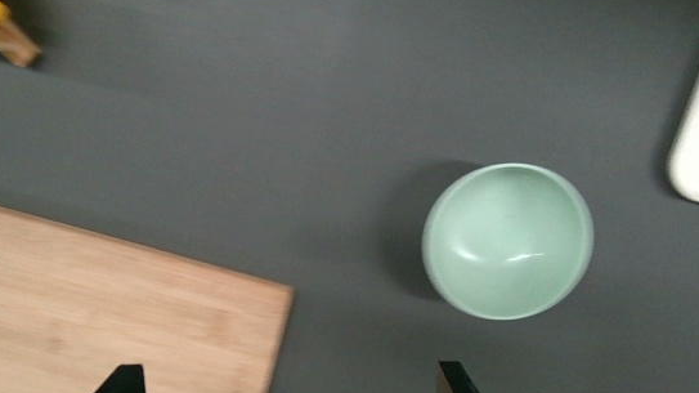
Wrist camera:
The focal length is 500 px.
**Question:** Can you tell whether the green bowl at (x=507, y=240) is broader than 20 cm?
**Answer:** No.

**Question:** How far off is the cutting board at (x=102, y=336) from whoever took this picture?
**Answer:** ~489 mm.

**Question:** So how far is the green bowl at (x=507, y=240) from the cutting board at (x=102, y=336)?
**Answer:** ~401 mm.

